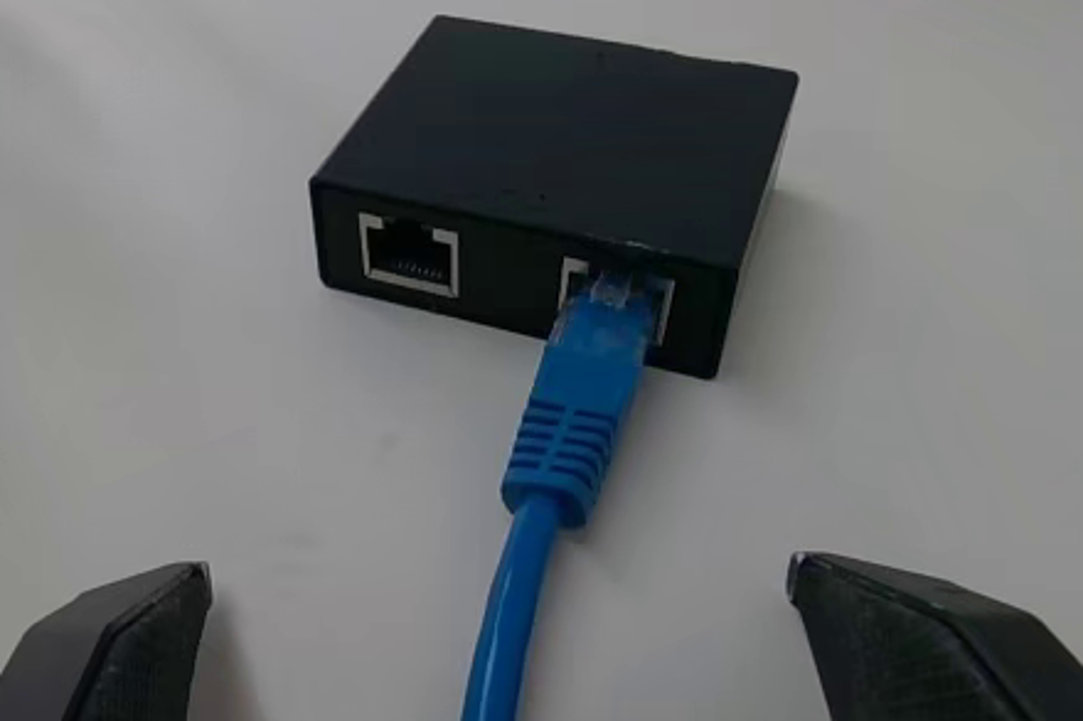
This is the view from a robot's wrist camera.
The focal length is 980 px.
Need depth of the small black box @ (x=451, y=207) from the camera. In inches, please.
5 inches.
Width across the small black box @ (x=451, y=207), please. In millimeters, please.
58 millimeters.
